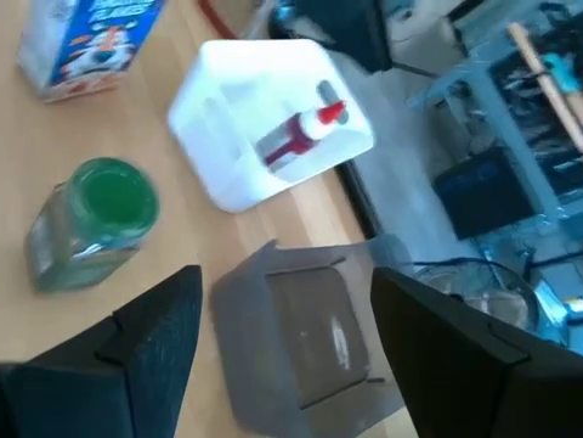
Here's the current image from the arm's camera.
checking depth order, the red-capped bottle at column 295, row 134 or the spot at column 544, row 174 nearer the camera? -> The red-capped bottle at column 295, row 134.
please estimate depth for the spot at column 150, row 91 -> 1.2 ft.
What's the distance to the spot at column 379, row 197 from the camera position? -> 7.5 ft.
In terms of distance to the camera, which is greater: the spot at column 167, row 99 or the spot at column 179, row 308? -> The spot at column 167, row 99.
